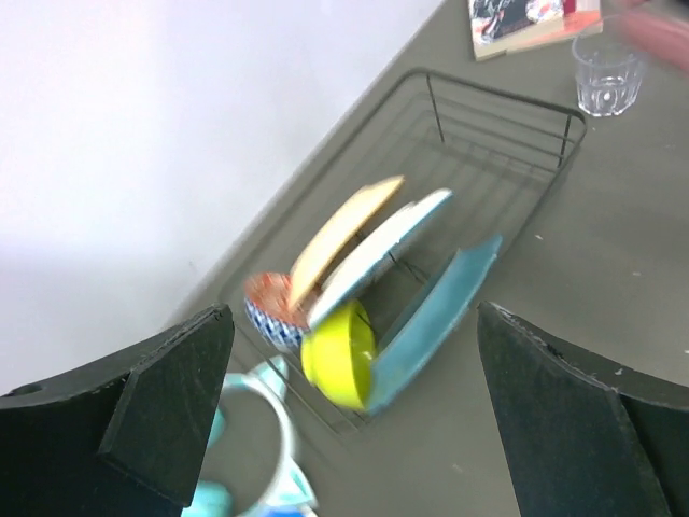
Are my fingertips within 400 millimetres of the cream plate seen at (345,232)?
yes
